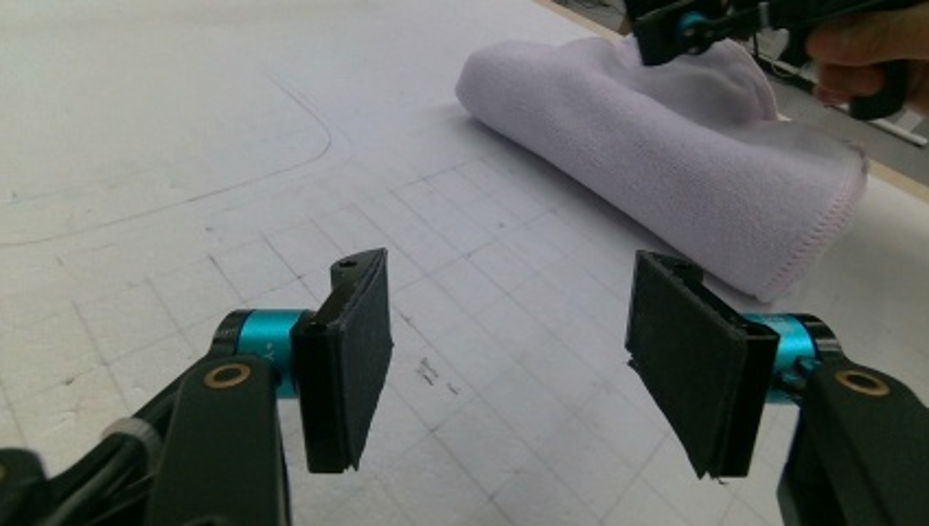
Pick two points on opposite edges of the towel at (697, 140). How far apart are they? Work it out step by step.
Real span ≈ 15.7 cm
Endpoints: (553, 46), (838, 233)
Apparent span = √((838 - 553)² + (233 - 46)²) = 341 px
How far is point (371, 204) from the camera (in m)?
0.201
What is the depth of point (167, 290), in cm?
15.0
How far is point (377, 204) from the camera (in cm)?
20.2
